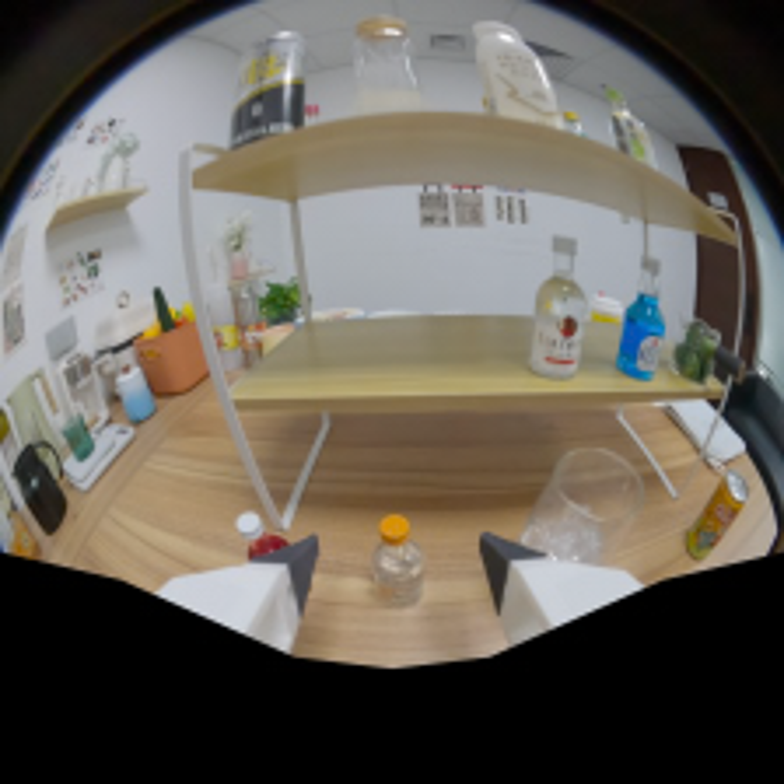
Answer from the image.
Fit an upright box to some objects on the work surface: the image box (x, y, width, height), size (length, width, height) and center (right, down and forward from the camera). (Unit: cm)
clear bottle with orange cap: [371, 514, 53, 92]; [3.3, 2.6, 9.7]; [0.4, 12.8, 18.8] cm

